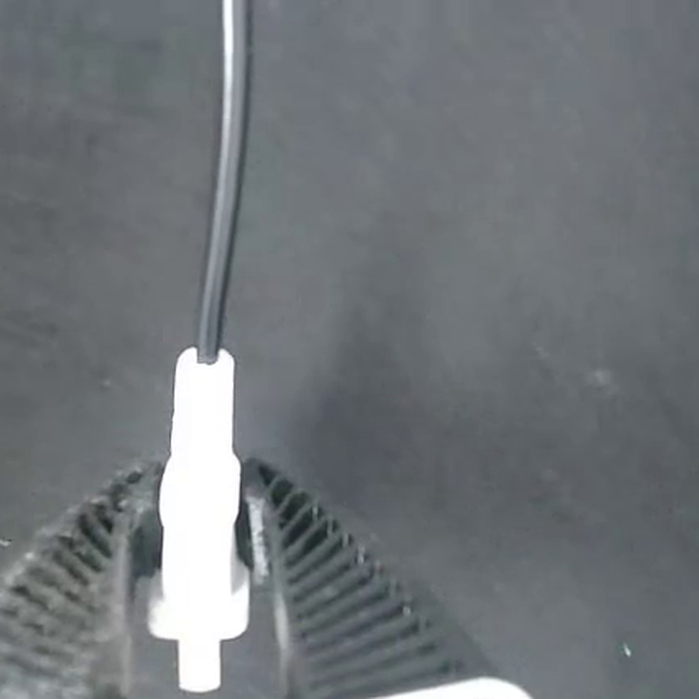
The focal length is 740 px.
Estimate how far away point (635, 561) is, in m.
0.161
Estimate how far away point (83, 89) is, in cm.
14.8
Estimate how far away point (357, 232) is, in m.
0.152
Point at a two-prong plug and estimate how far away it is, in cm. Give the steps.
Position in the image: (203, 418)
Edge pixels: (193, 691), (219, 350)
Size in pixels = sqrt((219 - 193)**2 + (691 - 350)**2) = 342 px
Real size ~ 5.6 cm
Depth = focal length * real size / size in pixels = 740 * 5.6 / 342 = 12.1 cm
